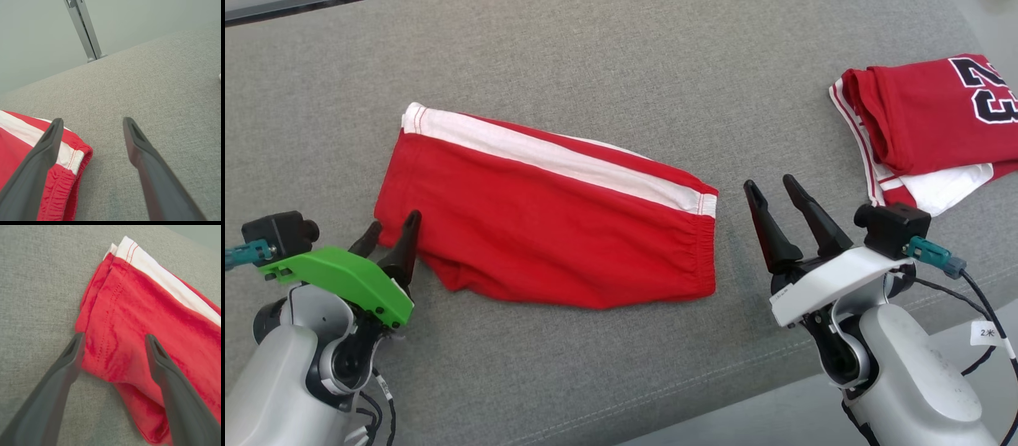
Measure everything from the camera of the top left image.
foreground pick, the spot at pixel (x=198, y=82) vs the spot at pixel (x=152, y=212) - The spot at pixel (x=152, y=212)
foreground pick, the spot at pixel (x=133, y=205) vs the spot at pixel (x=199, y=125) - The spot at pixel (x=133, y=205)
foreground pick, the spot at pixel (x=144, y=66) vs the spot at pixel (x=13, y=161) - The spot at pixel (x=13, y=161)
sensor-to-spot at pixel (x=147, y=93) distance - 0.249 metres
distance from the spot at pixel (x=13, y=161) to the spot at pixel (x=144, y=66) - 0.279 metres
